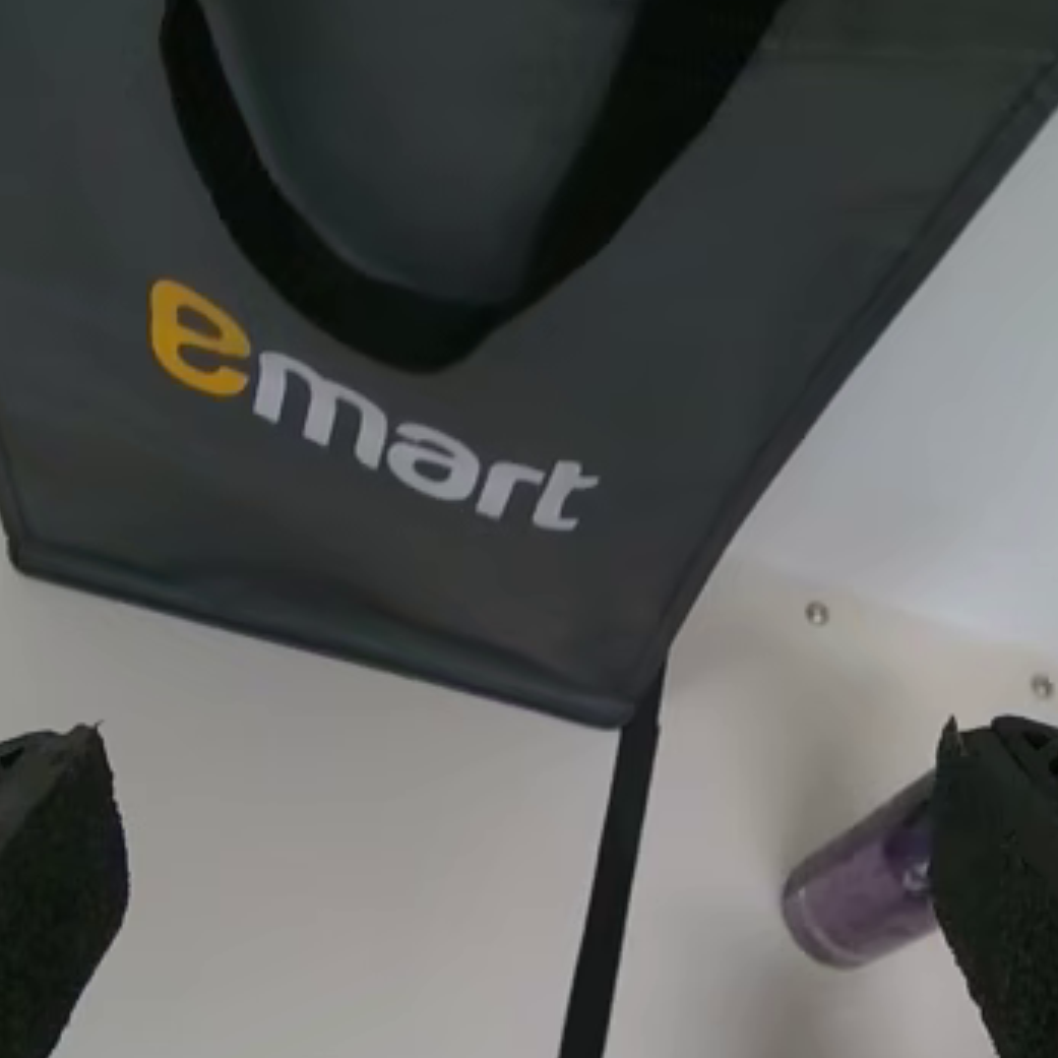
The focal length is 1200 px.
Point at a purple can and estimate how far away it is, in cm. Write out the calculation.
Location: (858, 904)
Edges: (847, 833), (920, 938)
Size in the image = √((920 − 847)² + (938 − 833)²) = 128 px
Actual size ≈ 5.3 cm
Depth = focal length × actual size / size in the image = 1200 × 5.3 / 128 = 49.7 cm
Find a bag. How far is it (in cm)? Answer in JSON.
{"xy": [403, 300], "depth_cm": 33.3}
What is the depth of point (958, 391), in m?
0.524
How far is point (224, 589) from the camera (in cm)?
53.2
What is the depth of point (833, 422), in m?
0.554
